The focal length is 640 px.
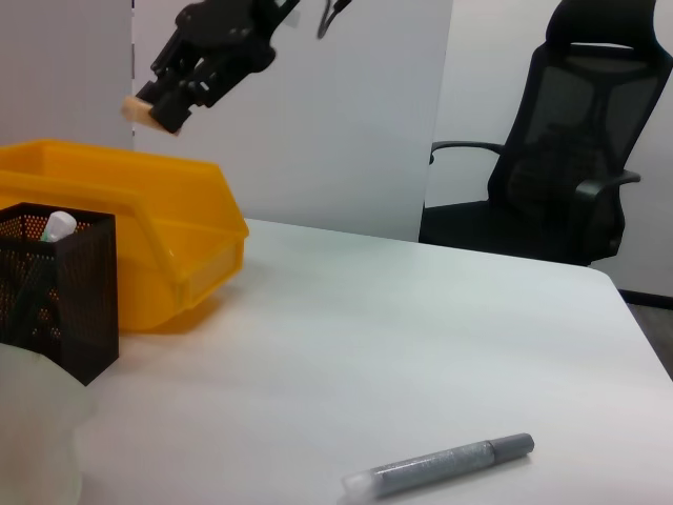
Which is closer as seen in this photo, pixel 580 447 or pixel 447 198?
pixel 580 447

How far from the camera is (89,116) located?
76.2 centimetres

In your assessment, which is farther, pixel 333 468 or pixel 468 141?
pixel 468 141

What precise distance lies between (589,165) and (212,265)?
1.854m

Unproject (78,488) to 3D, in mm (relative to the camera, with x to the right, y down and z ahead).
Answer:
(-103, 96, 265)

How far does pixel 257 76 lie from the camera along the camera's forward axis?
32.53 inches

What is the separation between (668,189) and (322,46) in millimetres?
2234

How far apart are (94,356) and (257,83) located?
1.613 ft

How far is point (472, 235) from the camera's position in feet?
6.496

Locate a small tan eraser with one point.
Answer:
[140,110]

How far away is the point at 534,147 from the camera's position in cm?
222.7

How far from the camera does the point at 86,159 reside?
61.1 cm

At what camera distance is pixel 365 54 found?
80.6 cm

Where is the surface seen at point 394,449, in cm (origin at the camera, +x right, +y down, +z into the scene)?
(4.1, 12.0, 39.6)

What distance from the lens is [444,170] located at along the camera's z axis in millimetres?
2596

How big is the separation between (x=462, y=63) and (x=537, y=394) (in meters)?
2.186

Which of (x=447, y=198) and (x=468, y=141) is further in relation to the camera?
(x=447, y=198)

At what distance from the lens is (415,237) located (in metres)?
0.888
